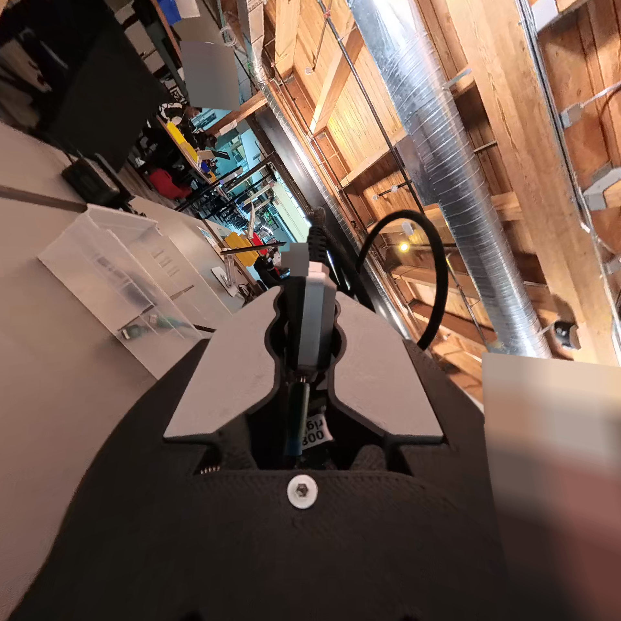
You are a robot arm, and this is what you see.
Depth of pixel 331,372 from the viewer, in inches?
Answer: 3.2
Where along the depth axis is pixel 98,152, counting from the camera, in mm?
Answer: 866
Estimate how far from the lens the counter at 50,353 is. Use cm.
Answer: 28.0
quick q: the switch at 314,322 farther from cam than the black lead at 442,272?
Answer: no
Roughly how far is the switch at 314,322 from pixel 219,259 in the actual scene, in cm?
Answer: 158.7
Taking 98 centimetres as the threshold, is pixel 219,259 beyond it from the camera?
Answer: yes
